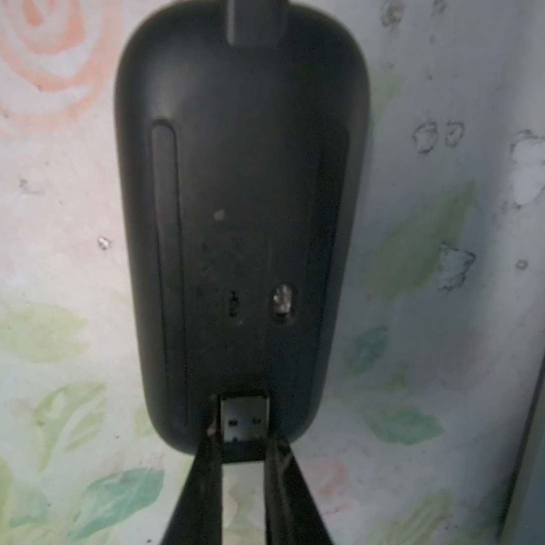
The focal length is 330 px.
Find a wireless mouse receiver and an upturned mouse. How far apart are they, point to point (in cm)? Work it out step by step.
Wireless mouse receiver: pixel (243, 418), depth ≈ 8.8 cm
Upturned mouse: pixel (239, 184), depth ≈ 7.1 cm
Offset in the image plane ≈ 5.4 cm
Depth offset = 8.8 - 7.1 = 1.7 cm
Straight-line distance = √(offset in the image plane² + depth offset²) = √(5.4² + 1.7²) = 5.7 cm
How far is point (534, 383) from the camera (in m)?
0.138
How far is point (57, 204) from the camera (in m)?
0.094
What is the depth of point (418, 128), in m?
0.098
